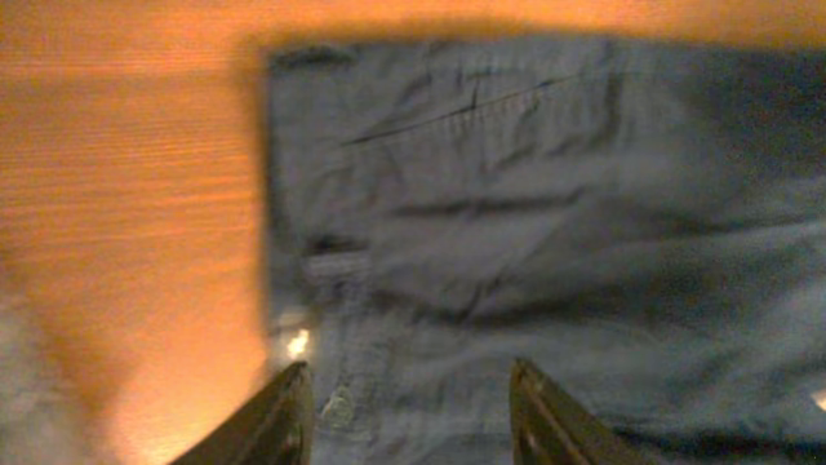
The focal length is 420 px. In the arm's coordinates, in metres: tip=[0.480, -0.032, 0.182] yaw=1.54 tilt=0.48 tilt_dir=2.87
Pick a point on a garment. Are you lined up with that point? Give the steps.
Garment: at (549, 191)
Going straight down, the gripper lands at: (378, 286)
Gap right in the image ≈ 0.122 m
Gap up in the image ≈ 0.067 m
Image right, in the arm's axes = (cos(yaw), sin(yaw)) = (cos(1.54), sin(1.54)) = (0.031, 1.000)
Image up, in the arm's axes = (-sin(yaw), cos(yaw)) = (-1.000, 0.031)
Move = gap right × image right + gap up × image up = 0.122 × (0.031, 1.000) + 0.067 × (-1.000, 0.031) = (-0.063, 0.124) m
New position = tip + move = (0.480, -0.032) + (-0.063, 0.124) = (0.417, 0.092) m
Length of the move = √((-0.063)² + 0.124²) = 0.139 m
Lined up (within 0.02 m)? 0.139 ≥ 0.02, so no
